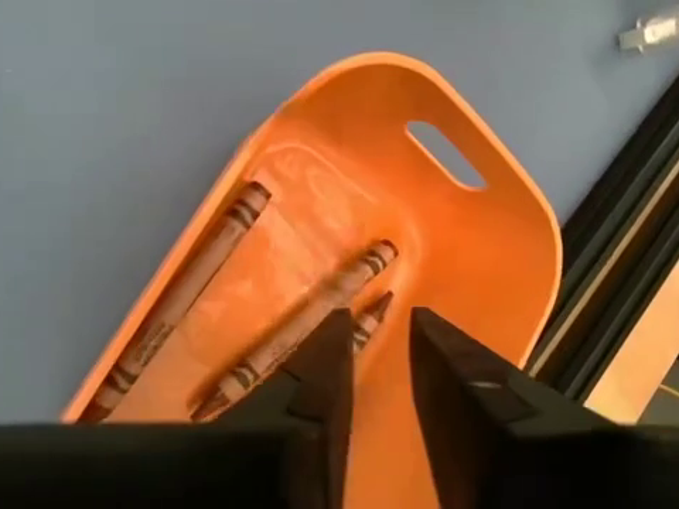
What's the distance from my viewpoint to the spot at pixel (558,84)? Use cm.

About 21.7 cm

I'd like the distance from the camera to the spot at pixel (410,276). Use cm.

About 18.1 cm

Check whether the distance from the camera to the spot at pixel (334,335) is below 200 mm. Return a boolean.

True

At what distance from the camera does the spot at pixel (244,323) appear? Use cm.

About 15.3 cm

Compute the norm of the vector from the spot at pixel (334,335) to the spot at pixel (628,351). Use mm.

About 275 mm

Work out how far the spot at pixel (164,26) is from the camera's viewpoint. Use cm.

About 13.0 cm

